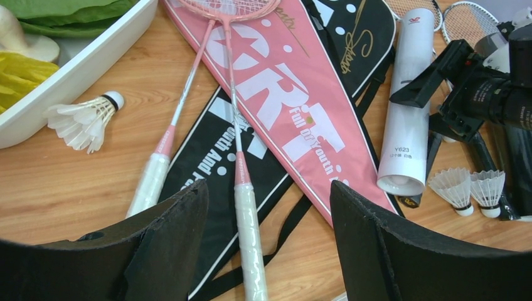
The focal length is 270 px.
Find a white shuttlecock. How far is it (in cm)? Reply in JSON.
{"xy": [78, 121], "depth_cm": 30.3}
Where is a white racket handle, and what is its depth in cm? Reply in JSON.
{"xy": [155, 168], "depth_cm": 31.5}
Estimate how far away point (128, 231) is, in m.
0.078
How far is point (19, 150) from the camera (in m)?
0.320
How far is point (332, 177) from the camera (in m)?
0.397
